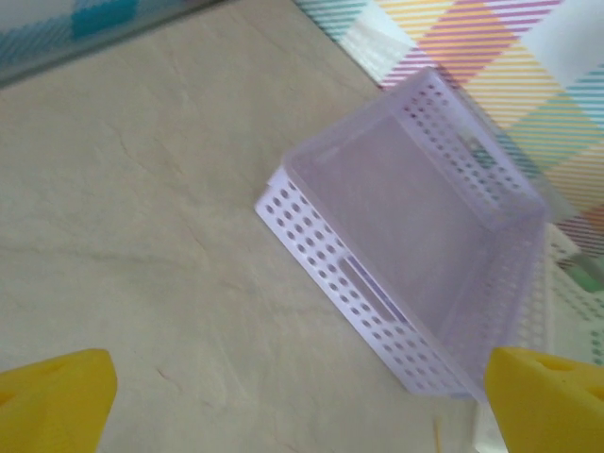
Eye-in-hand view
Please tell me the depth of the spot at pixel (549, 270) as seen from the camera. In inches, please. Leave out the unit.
16.5
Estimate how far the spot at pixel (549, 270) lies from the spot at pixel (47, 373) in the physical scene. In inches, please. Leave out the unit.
19.0
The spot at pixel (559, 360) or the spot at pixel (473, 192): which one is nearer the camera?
spot at pixel (559, 360)
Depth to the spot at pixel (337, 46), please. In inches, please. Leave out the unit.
21.8
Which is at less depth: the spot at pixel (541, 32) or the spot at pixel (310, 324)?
spot at pixel (310, 324)
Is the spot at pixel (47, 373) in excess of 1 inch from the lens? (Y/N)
Y.
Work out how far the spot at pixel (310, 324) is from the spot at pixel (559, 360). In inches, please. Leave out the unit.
10.2
